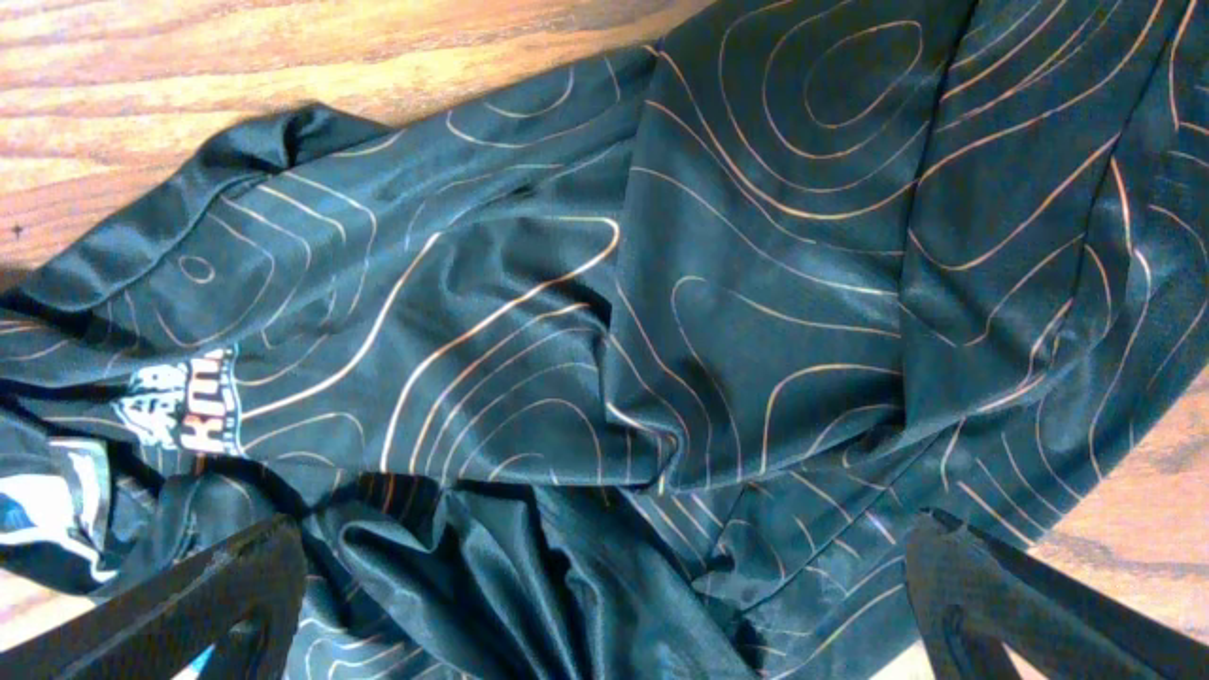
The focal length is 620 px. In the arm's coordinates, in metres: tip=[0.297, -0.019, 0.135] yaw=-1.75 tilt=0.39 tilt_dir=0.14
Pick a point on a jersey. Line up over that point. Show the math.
Jersey: pixel (756, 284)
Spot straight below the gripper: (645, 409)
Error right in the picture ~ 0.040 m
Error up in the picture ~ 0.047 m
Picture right, in the arm's axes = (cos(yaw), sin(yaw)) = (cos(-1.75), sin(-1.75)) = (-0.178, -0.984)
Picture up, in the arm's axes = (-sin(yaw), cos(yaw)) = (0.984, -0.178)
Move = error right * picture right + error up * picture up = 0.040 * (-0.178, -0.984) + 0.047 * (0.984, -0.178) = (0.039, -0.048) m
Goal = tip + move = (0.297, -0.019) + (0.039, -0.048) = (0.336, -0.067) m
Length of the move = sqrt(0.039**2 + (-0.048)**2) = 0.062 m
Already lined up (within 0.02 m)? 0.062 >= 0.02, so no
